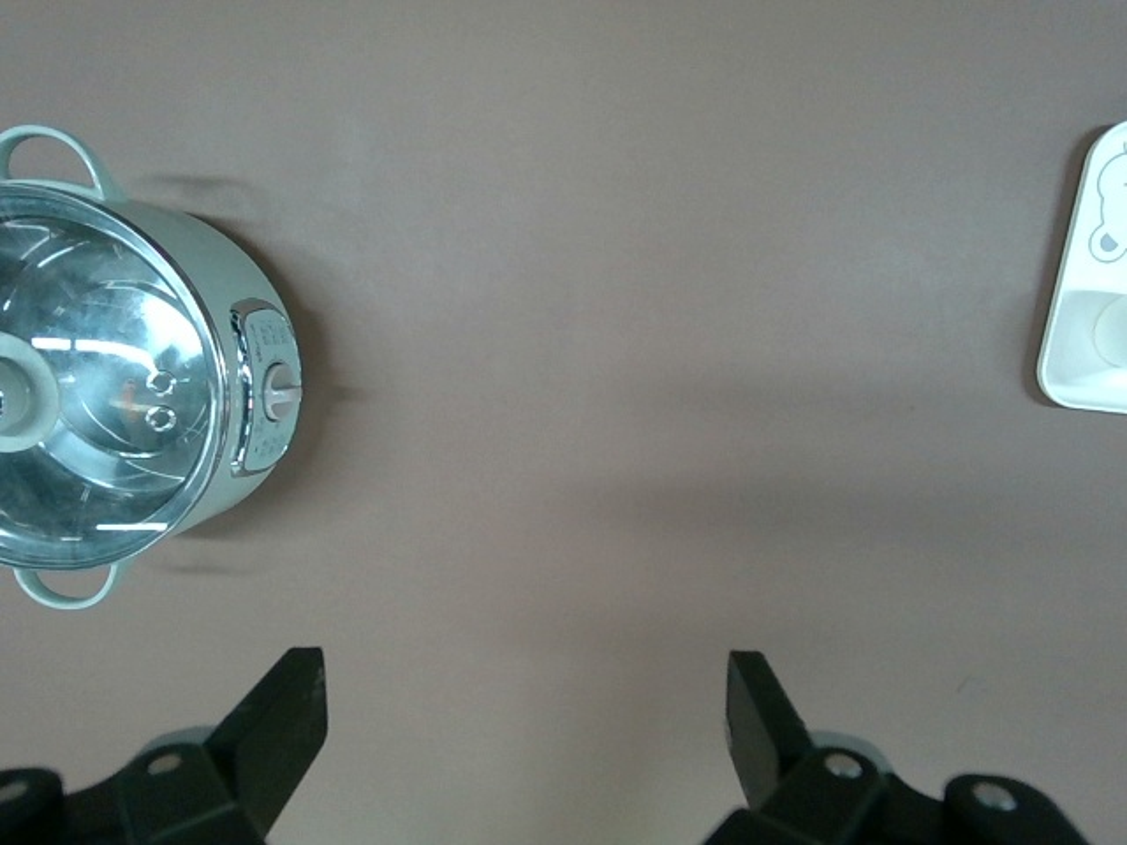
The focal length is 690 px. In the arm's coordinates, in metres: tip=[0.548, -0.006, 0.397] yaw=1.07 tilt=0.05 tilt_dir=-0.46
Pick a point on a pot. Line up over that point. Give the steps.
Pot: at (150, 368)
Going straight down, the gripper lands at: (555, 437)
Error right in the image ≈ -0.287 m
Error up in the image ≈ 0.065 m
Image right, in the arm's axes = (cos(yaw), sin(yaw)) = (cos(1.07), sin(1.07)) = (0.480, 0.877)
Image up, in the arm's axes = (-sin(yaw), cos(yaw)) = (-0.877, 0.480)
Move = error right * image right + error up * image up = -0.287 * (0.480, 0.877) + 0.065 * (-0.877, 0.480) = (-0.195, -0.220) m
New position = tip + move = (0.548, -0.006) + (-0.195, -0.220) = (0.353, -0.226) m
Distance to move = sqrt((-0.195)^2 + (-0.220)^2) = 0.294 m
Lined up before moving (within 0.02 m)? 0.294 >= 0.02, so no
